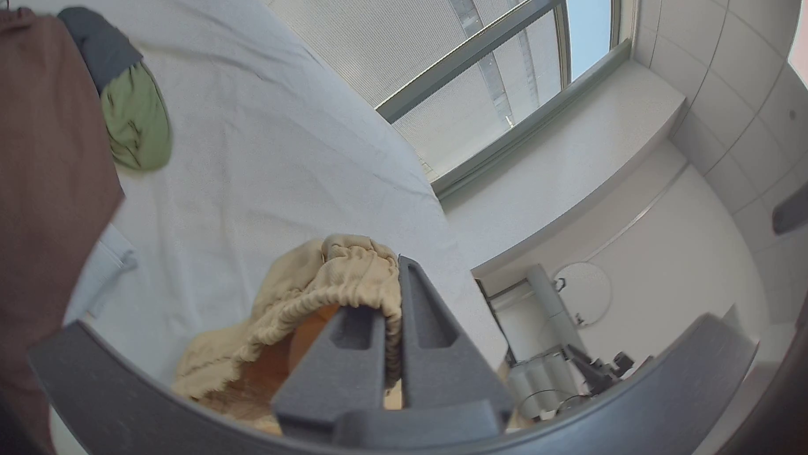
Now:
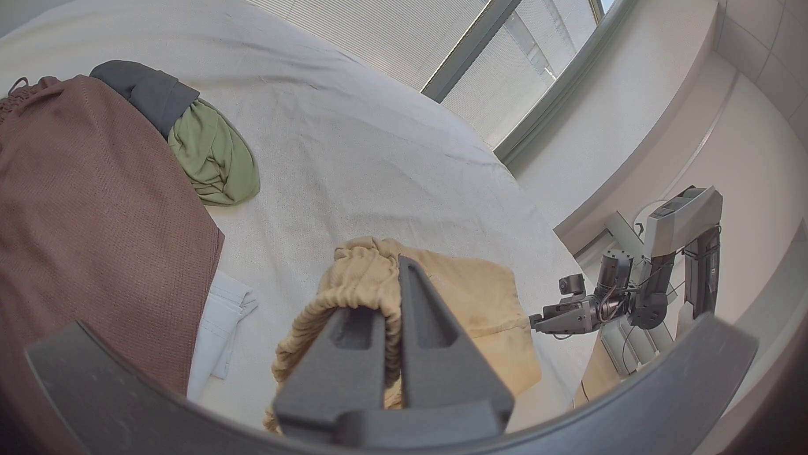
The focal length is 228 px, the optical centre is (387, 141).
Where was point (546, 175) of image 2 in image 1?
[477, 216]
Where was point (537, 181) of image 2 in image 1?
[468, 220]
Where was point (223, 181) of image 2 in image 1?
[136, 146]
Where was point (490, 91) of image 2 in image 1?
[443, 125]
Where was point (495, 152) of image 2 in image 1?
[433, 184]
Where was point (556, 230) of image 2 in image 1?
[474, 271]
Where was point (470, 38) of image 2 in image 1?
[436, 71]
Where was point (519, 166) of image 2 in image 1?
[452, 202]
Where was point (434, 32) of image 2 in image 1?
[404, 56]
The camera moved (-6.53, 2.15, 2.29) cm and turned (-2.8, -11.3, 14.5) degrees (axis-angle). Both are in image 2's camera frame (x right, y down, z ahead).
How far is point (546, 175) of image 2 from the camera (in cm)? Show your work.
Same point in image 1: (477, 216)
Lens distortion: too large to triangulate
Depth by eye ≈ 174.1 cm
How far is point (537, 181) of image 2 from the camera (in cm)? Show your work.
Same point in image 1: (468, 220)
Lens distortion: too large to triangulate
Depth by eye ≈ 178.9 cm
